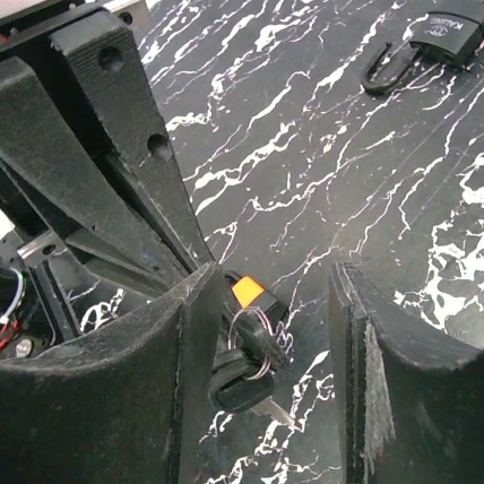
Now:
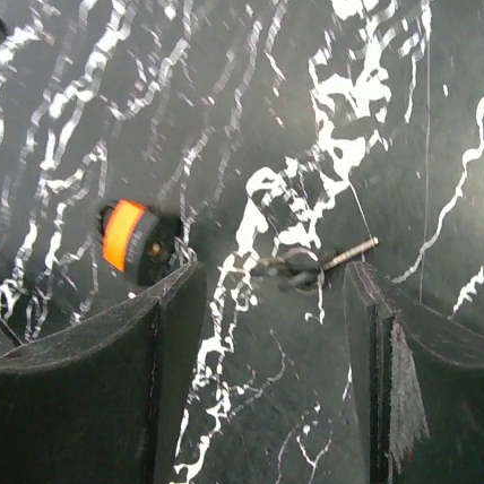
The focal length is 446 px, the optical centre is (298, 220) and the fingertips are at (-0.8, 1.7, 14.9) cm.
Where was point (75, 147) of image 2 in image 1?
[209, 219]
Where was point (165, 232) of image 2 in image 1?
[275, 314]
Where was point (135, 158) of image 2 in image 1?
[261, 245]
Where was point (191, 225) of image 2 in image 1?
[295, 314]
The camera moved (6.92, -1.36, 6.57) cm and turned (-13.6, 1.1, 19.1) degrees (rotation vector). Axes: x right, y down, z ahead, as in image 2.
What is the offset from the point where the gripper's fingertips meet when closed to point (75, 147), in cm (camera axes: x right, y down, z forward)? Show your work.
Same point in image 1: (209, 219)
Lens distortion: small
Corrected for the turn = (209, 219) rotated by (13.6, -1.1, -19.1) degrees = (185, 145)
Shift in x = 185 − 75 = 110 px
Pixels from centre = 185 − 298 = -113 px
Depth = (focal length × move right − pixels from centre × move ahead) ÷ shift = (446 × 6.92 − (-113) × 6.57) ÷ 110 = (3086.32 − (-742.41)) ÷ 110 = 3828.73 ÷ 110 = 34.8 cm
Right of the camera ≈ -17.6 cm
Down from the camera ≈ -5.7 cm
From the fingertips = (right, down, depth) − fingertips = (-17.6, -5.7, 34.8) − (-0.8, 1.7, 14.9) = (-16.8, -7.4, 19.9) cm
Between the fingers? no
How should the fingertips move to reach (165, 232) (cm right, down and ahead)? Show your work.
Same point in image 1: (275, 314)
Lens distortion: small
Corrected for the turn = (275, 314) rotated by (13.6, -1.1, -19.1) degrees = (281, 212)
Shift in x = 281 − 165 = 116 px
Pixels from centre = 281 − 298 = -17 px
Depth = (focal length × move right − pixels from centre × move ahead) ÷ shift = (446 × 6.92 − (-17) × 6.57) ÷ 116 = (3086.32 − (-111.69)) ÷ 116 = 3198.01 ÷ 116 = 27.6 cm
Right of the camera = (x − centre x) × depth ÷ focal length = (165 − 298) × 27.6 ÷ 446 = -8.2 cm
Down from the camera = (y − centre y) × depth ÷ focal length = (232 − 220) × 27.6 ÷ 446 = 0.7 cm
From the fingertips = (right, down, depth) − fingertips = (-8.2, 0.7, 27.6) − (-0.8, 1.7, 14.9) = (-7.4, -1.0, 12.7) cm
Between the fingers? no
